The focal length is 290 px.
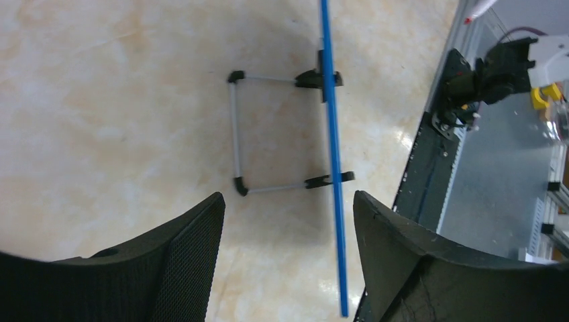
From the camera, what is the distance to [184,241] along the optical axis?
0.091 metres

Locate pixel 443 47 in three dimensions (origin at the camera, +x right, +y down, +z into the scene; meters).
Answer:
(0.327, -0.242, 0.610)

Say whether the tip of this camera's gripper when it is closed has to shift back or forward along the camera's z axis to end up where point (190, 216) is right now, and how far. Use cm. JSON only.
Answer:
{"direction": "back", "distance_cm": 4.3}

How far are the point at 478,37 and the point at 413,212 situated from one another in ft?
1.548

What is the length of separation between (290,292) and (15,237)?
30.1cm

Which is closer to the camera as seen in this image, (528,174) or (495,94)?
(495,94)

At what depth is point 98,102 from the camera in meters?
0.299

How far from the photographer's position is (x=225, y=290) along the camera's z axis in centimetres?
34.7

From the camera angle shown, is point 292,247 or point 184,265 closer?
point 184,265

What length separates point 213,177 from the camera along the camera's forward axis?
351mm

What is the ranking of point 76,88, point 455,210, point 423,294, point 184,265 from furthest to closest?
1. point 455,210
2. point 76,88
3. point 184,265
4. point 423,294

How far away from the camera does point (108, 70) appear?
1.001 feet

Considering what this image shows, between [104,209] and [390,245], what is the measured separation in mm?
300

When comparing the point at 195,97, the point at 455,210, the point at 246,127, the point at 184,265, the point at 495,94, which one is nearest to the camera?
the point at 184,265

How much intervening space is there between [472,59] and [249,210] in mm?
625

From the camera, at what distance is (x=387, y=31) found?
1.729 feet

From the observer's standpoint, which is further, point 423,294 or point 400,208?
point 400,208

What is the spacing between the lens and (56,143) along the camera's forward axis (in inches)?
10.99

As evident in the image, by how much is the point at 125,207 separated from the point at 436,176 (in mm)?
523

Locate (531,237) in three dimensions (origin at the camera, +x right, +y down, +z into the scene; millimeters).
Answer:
(613, 192, 724)

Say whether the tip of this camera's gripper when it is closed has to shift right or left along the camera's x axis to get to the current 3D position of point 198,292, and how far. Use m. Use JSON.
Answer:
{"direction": "left", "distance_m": 0.033}

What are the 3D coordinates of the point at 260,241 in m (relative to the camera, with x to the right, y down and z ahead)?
(-0.038, 0.103, 0.374)

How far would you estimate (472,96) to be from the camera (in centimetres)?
54.1

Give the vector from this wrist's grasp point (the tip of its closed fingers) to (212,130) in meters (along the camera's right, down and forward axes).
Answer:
(-0.094, -0.057, 0.206)

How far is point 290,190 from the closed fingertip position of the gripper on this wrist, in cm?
25.4

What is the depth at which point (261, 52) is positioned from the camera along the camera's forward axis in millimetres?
397

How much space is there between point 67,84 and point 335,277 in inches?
16.03
